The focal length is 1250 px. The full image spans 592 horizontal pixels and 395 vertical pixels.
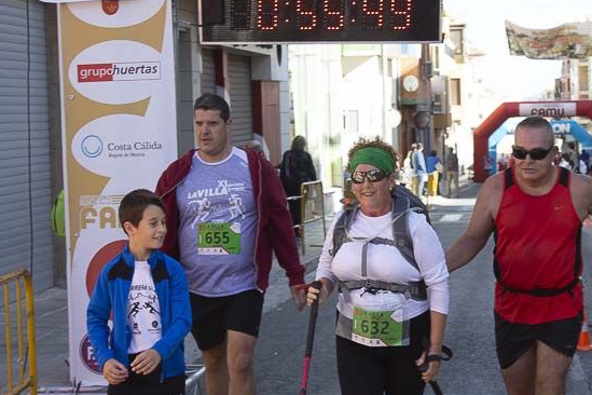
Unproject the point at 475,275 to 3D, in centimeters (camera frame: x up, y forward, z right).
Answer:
(-111, 1762, 254)

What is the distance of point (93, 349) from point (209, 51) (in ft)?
55.0

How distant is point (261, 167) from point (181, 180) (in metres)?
0.47

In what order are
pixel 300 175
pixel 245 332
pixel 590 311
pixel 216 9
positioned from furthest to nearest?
pixel 300 175 → pixel 590 311 → pixel 216 9 → pixel 245 332

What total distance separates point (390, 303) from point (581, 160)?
5261cm

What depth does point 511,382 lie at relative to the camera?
21.3 feet

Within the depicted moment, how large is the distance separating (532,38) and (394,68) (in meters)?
16.1

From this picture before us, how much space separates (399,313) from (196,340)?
164 centimetres

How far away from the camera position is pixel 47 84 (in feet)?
51.0

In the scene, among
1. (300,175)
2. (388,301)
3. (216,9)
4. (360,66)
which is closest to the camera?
(388,301)

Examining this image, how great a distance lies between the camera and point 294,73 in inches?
1325

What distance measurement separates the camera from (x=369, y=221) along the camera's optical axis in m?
5.97

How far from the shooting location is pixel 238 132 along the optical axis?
2433cm

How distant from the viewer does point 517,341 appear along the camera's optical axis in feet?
20.8

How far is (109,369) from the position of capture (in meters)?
5.78

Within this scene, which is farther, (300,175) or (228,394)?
(300,175)

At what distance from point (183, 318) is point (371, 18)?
4.53 meters

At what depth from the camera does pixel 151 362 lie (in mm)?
5843

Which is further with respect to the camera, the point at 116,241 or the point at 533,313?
the point at 116,241

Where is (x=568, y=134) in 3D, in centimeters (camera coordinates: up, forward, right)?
(333, 6524, 1438)

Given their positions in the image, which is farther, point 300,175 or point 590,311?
point 300,175

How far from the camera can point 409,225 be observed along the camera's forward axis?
233 inches

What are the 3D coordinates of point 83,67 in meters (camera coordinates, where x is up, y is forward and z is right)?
(0.83, 8.14, -1.36)
